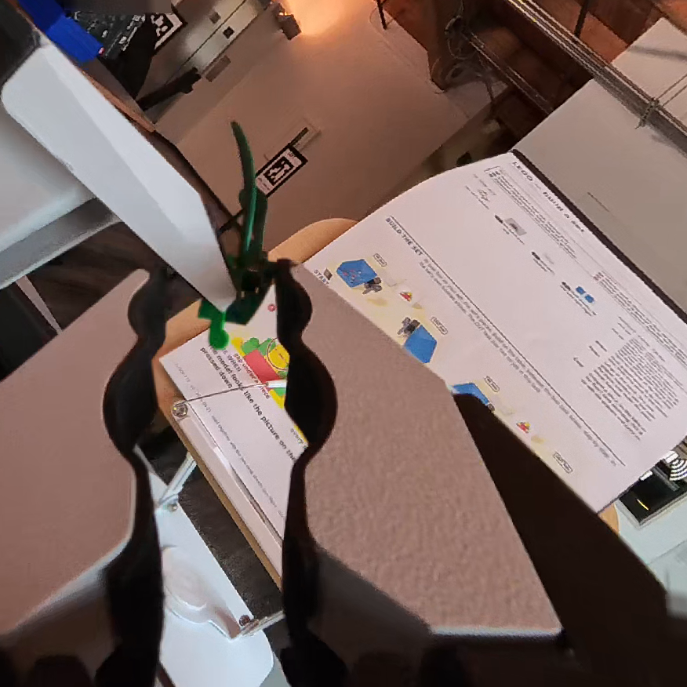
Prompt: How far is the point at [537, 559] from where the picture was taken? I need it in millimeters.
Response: Looks like 76 millimeters.

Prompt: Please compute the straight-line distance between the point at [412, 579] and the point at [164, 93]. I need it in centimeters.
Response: About 346.9 centimeters.

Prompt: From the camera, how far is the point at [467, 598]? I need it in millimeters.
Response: Approximately 71 millimeters.

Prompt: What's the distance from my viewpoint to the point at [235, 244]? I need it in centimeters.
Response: It's 488.3 centimeters away.

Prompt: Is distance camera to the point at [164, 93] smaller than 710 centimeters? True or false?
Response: True

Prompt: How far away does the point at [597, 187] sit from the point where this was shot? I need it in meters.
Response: 4.574 meters, roughly.

